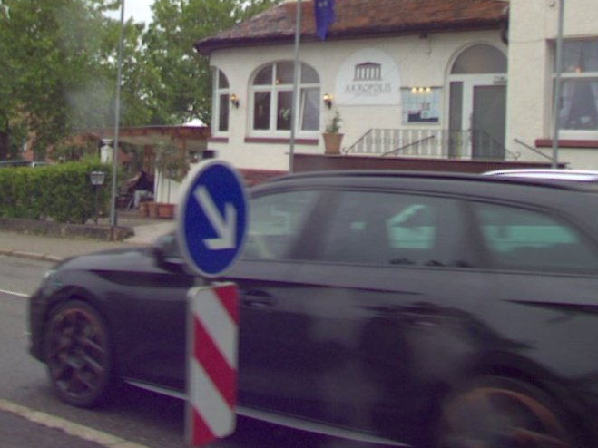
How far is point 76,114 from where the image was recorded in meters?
34.2

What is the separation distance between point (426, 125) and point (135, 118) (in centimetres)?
2302

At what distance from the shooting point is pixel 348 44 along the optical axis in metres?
20.4

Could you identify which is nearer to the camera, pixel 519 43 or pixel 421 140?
pixel 519 43

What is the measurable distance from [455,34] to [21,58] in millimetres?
20627

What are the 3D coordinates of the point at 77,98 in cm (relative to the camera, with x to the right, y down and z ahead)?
(-872, -477, 3465)

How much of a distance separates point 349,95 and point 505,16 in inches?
163

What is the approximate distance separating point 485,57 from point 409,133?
222 cm

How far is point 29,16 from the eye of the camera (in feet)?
121

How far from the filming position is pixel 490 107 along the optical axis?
1867 centimetres

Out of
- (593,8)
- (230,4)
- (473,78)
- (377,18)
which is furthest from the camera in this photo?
(230,4)

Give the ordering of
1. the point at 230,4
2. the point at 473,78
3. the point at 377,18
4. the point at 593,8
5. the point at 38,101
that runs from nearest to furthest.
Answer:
1. the point at 593,8
2. the point at 473,78
3. the point at 377,18
4. the point at 38,101
5. the point at 230,4

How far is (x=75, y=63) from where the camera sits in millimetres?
40258

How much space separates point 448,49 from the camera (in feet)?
62.4

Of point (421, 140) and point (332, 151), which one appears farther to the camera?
point (332, 151)

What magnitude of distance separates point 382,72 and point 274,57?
3.06 meters

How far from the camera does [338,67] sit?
20627 mm

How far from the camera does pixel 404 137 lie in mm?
19717

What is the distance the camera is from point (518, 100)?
57.6ft

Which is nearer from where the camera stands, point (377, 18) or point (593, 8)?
point (593, 8)

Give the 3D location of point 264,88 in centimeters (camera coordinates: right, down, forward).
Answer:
(-88, -329, 2254)

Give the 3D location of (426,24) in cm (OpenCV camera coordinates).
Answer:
(256, -400, 1882)

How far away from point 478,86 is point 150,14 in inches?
1616
